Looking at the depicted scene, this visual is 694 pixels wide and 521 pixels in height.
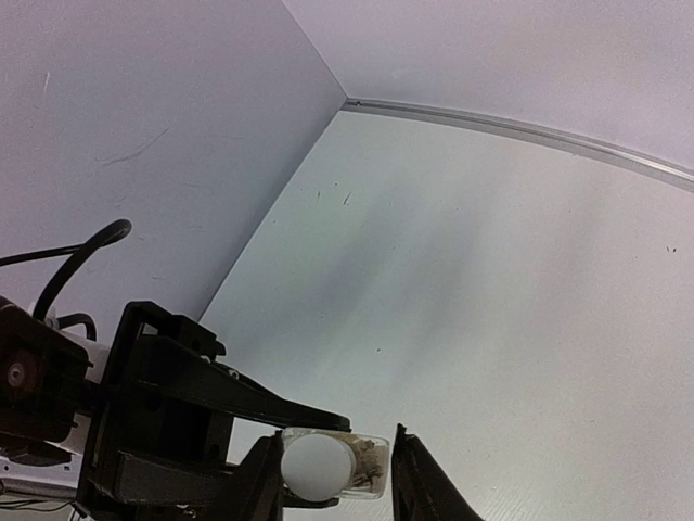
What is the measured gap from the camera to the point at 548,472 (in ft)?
1.021

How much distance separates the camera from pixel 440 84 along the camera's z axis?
1.863 ft

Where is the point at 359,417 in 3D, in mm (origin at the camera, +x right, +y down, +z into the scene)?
(25, 196, 443)

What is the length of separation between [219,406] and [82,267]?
0.512 metres

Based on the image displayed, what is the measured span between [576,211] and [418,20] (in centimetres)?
34.8

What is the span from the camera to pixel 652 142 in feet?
1.234

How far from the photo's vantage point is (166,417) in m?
0.136

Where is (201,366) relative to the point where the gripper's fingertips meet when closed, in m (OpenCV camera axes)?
(-0.054, -0.012, 0.036)

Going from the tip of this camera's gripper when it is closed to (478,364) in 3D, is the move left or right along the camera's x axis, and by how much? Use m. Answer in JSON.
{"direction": "right", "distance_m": 0.160}

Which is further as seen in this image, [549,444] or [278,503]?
[549,444]

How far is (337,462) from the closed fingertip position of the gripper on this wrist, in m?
0.008

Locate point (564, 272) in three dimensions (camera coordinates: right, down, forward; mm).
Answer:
(272, 14, 396)

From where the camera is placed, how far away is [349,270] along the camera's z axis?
1.804 feet

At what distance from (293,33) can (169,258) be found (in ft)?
1.542

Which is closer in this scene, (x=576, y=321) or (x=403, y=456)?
(x=403, y=456)

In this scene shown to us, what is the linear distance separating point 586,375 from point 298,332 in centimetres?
39.1

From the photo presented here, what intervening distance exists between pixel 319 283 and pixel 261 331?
0.398ft

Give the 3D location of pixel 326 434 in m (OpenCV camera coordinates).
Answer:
(-0.004, 0.052, 0.104)

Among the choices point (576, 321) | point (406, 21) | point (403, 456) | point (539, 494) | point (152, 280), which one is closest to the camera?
point (403, 456)

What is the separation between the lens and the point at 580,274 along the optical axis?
385 millimetres

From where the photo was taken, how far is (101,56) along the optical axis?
399mm

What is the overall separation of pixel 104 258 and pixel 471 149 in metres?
0.601

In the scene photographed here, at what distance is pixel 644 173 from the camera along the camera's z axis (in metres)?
0.387

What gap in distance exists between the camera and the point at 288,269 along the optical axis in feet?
1.990

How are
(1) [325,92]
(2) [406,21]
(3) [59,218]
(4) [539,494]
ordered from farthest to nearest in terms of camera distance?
1. (1) [325,92]
2. (2) [406,21]
3. (3) [59,218]
4. (4) [539,494]

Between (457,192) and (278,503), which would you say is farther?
(457,192)

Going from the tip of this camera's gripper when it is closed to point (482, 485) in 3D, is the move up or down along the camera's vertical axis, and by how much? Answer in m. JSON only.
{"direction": "down", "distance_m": 0.194}
